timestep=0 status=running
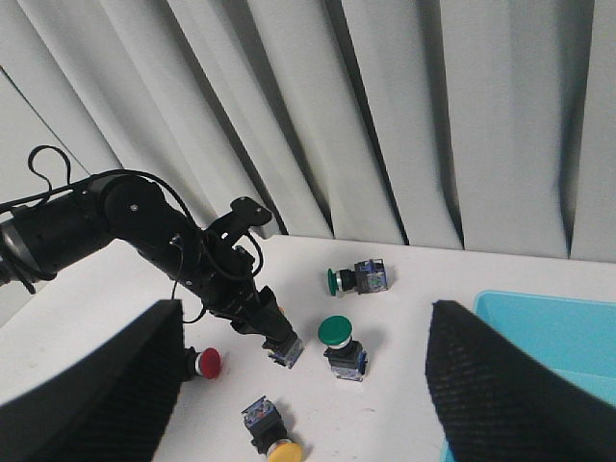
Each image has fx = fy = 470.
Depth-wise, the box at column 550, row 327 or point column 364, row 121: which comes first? the box at column 550, row 327
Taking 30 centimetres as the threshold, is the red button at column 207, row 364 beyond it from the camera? yep
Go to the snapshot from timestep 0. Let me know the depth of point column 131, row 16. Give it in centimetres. 59.5 centimetres
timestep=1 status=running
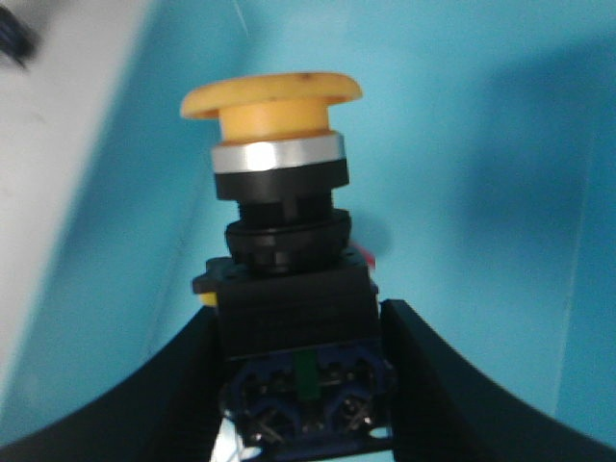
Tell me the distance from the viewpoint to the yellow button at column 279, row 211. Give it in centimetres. 9.7 centimetres
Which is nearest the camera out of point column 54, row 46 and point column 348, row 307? point column 348, row 307
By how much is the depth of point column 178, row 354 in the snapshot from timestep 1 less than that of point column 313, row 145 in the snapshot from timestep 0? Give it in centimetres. 55.9 centimetres
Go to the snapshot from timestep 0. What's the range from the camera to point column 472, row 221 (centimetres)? 60.1 centimetres
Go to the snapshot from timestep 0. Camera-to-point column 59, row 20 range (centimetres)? 67.4 centimetres
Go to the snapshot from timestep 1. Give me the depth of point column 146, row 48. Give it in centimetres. 20.4 centimetres
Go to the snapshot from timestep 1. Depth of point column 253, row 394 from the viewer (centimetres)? 9.5 centimetres
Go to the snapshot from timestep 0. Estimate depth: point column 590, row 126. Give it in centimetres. 45.4 centimetres
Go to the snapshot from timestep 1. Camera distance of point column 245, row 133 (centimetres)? 9.8 centimetres
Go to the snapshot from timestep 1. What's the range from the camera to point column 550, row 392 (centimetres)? 26.0 centimetres
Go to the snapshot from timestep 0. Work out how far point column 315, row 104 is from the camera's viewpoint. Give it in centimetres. 56.1 centimetres
